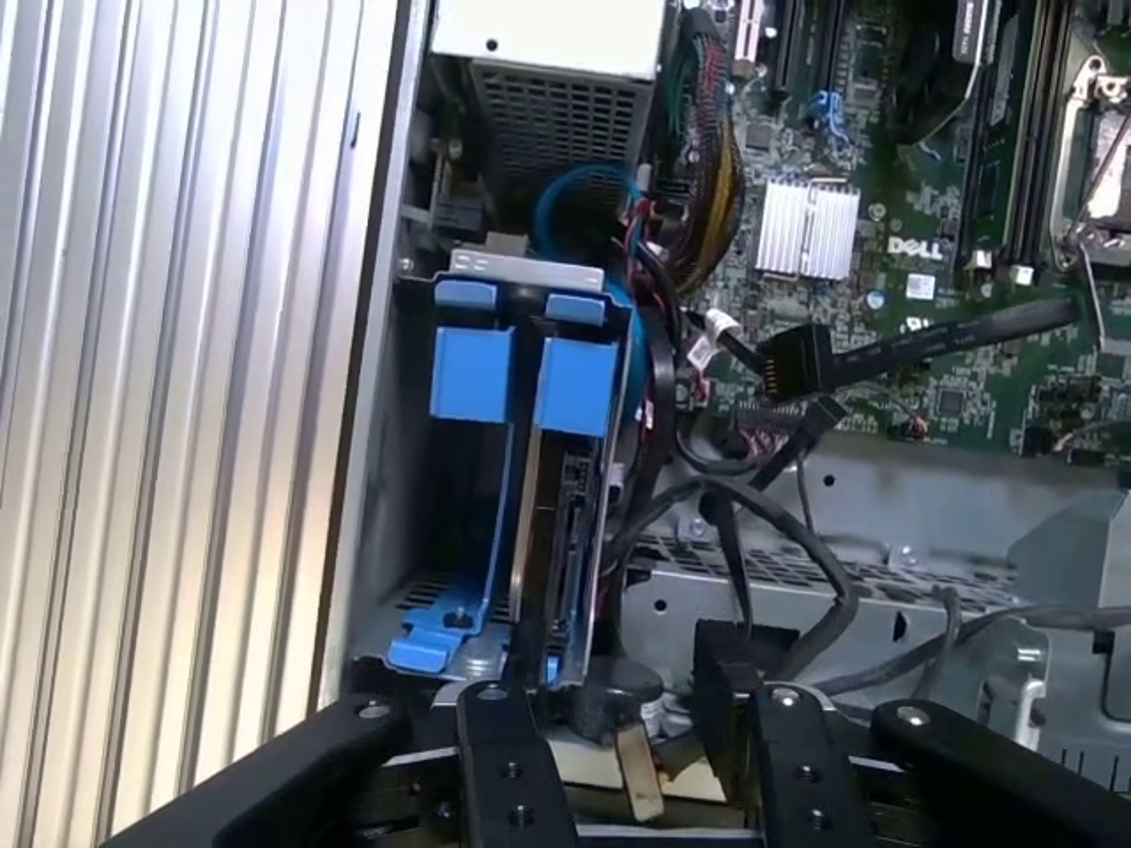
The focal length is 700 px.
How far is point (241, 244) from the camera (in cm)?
35.5
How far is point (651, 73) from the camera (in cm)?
18.7
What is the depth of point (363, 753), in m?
0.097
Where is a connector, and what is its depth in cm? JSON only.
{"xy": [799, 354], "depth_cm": 13.5}
